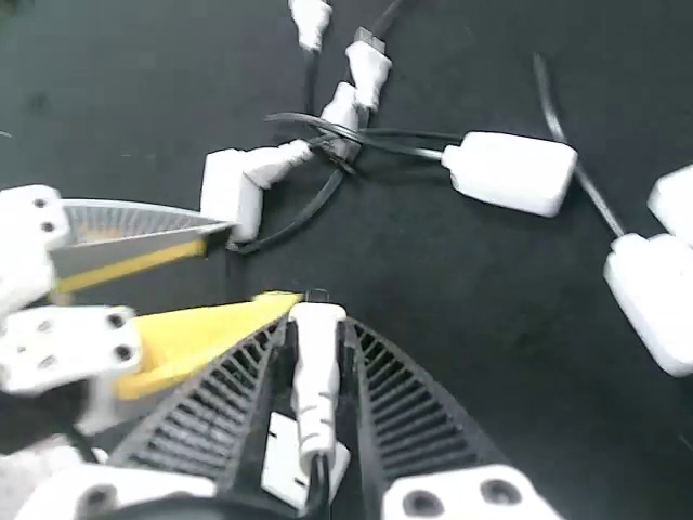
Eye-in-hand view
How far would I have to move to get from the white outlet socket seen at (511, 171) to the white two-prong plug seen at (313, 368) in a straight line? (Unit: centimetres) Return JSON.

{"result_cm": 15.1}

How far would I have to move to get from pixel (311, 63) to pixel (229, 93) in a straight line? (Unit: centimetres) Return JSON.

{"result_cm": 6.4}

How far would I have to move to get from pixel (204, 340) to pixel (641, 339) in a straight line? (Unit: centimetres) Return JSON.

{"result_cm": 16.7}

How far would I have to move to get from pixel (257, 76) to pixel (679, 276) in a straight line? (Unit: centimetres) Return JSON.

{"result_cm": 27.9}

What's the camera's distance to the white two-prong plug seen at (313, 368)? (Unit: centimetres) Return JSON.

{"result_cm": 11.8}

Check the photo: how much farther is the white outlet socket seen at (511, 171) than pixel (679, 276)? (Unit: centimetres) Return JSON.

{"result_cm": 4.2}

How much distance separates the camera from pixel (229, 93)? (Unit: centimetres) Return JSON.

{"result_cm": 34.9}

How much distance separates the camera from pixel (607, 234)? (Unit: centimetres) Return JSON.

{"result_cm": 21.6}

